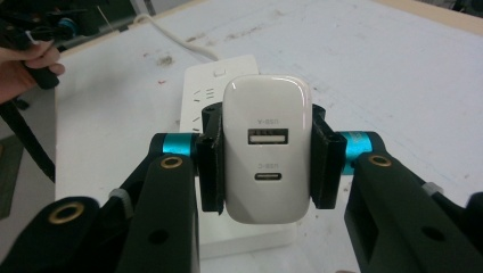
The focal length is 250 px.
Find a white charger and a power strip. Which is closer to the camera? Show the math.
White charger: at (267, 100), depth ≈ 9.2 cm
Power strip: at (228, 237), depth ≈ 16.0 cm
Depths: 9.2 < 16.0
Closer to the camera: white charger
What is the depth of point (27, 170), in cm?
131.3
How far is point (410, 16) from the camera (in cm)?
34.9
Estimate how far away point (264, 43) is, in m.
0.37
